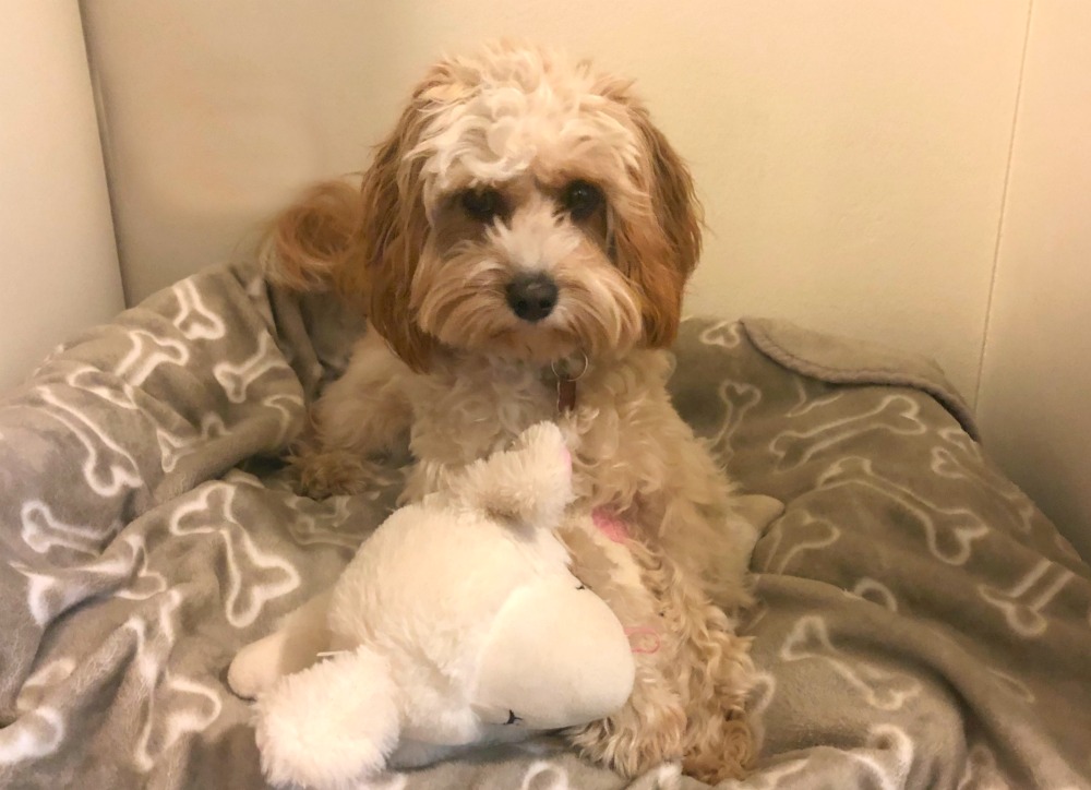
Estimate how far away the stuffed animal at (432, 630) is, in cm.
36.3
